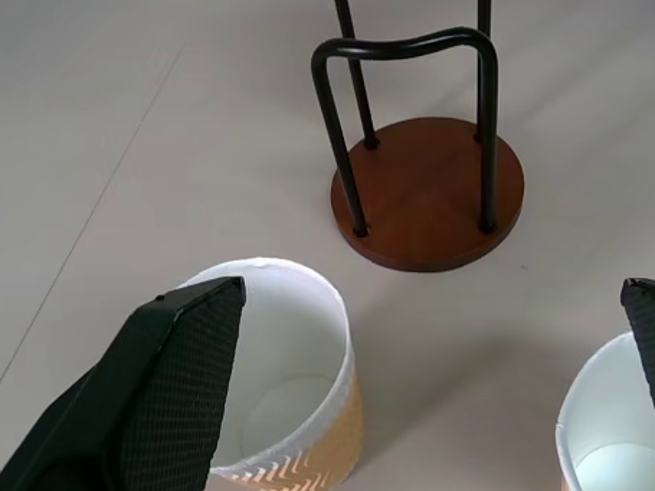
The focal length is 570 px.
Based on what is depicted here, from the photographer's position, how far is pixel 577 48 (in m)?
0.354

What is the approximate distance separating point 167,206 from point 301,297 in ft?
0.573

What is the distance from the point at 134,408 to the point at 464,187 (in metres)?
0.257

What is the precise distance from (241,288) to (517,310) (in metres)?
0.190

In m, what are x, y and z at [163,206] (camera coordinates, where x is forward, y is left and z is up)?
(0.350, 0.098, 0.023)

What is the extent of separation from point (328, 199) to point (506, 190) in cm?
9.8

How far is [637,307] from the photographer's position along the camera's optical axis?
3.82 inches

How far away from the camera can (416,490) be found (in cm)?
22.7

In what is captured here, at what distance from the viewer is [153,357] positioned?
2.75 inches

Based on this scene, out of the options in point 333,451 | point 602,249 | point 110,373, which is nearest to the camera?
point 110,373

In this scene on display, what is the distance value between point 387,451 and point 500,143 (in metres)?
0.177

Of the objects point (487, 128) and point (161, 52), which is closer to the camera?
point (487, 128)

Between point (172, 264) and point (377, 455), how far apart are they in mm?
158

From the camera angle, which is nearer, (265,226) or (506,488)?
(506,488)

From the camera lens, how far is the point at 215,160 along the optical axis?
0.364 metres

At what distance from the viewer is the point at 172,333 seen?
2.93 inches

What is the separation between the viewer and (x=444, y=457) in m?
0.232

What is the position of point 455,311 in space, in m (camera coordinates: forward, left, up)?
(0.269, -0.062, -0.032)

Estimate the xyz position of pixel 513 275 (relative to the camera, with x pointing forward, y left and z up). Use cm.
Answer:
(27.3, -9.1, -1.5)

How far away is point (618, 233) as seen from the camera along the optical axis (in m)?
0.273

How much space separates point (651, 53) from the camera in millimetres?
339

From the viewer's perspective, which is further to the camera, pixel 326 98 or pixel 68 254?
pixel 68 254

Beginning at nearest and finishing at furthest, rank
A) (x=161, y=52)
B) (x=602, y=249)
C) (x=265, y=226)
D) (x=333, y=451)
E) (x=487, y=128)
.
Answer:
(x=333, y=451) < (x=487, y=128) < (x=602, y=249) < (x=265, y=226) < (x=161, y=52)
